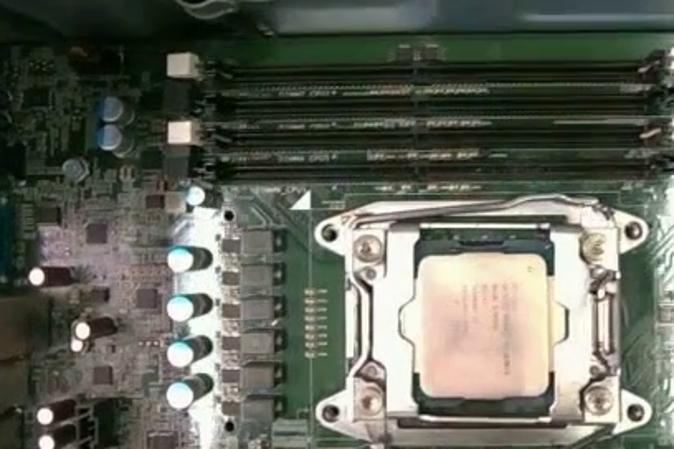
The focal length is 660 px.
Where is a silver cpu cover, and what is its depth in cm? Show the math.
Position in the image: (486, 347)
Edge pixels: (346, 322), (619, 320)
Apparent size = √((619 - 346)² + (322 - 320)²) = 273 px
Actual size ≈ 8.2 cm
Distance from the camera = focal length × actual size / apparent size = 660 × 8.2 / 273 = 19.8 cm
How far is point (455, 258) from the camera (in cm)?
19.7
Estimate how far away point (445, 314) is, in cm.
19.6
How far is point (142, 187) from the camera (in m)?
0.207
